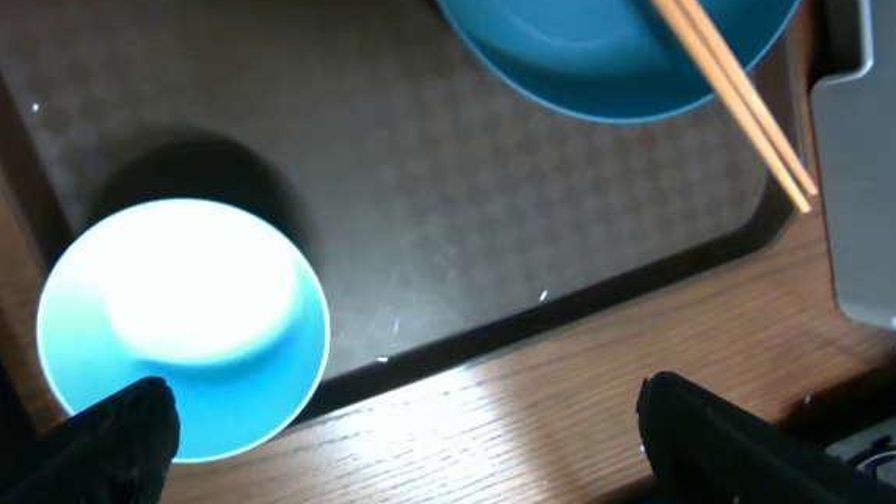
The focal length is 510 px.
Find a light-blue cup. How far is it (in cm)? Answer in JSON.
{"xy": [182, 297], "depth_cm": 25.7}
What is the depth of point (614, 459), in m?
0.330
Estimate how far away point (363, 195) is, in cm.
26.7
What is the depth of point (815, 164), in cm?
31.9
